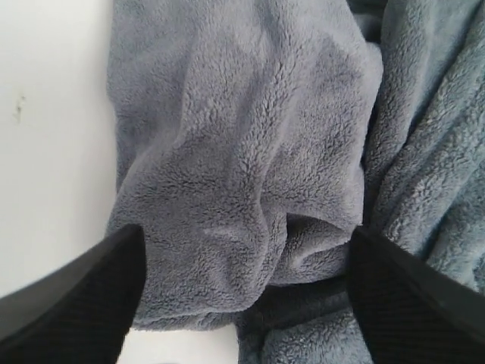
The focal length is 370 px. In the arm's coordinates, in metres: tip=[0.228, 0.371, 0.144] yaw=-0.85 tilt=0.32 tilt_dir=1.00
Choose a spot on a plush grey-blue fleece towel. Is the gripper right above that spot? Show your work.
Plush grey-blue fleece towel: pixel (282, 124)
Where the gripper would land: (254, 226)
Offset right in the image ~ 0.012 m
Offset up in the image ~ 0.051 m
Image right, in the arm's axes = (cos(yaw), sin(yaw)) = (cos(-0.85), sin(-0.85)) = (0.660, -0.751)
Image up, in the arm's axes = (-sin(yaw), cos(yaw)) = (0.751, 0.660)
Move = offset right * image right + offset up * image up = 0.012 * (0.660, -0.751) + 0.051 * (0.751, 0.660) = (0.046, 0.025) m
New position = tip + move = (0.228, 0.371) + (0.046, 0.025) = (0.274, 0.396) m
Distance to move = sqrt(0.046**2 + 0.025**2) = 0.052 m
Lined up (within 0.02 m)? 0.052 >= 0.02, so no
